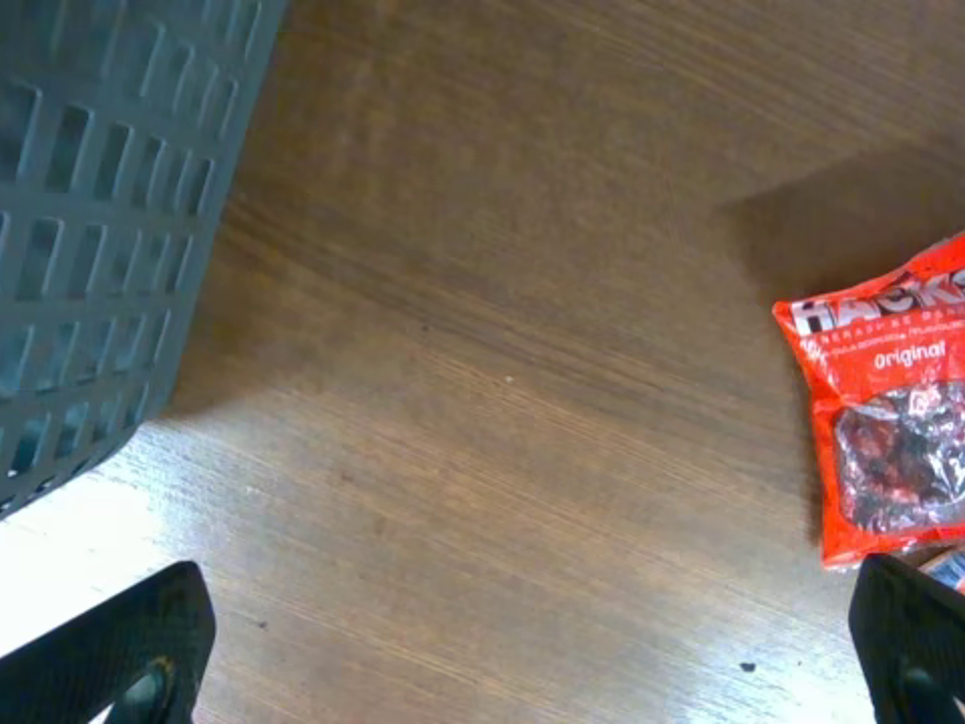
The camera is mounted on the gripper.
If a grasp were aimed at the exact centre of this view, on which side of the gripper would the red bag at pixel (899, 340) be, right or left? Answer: Right.
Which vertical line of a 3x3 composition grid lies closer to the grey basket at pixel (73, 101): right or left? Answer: Left.
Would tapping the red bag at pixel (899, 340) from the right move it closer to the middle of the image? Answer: Yes.
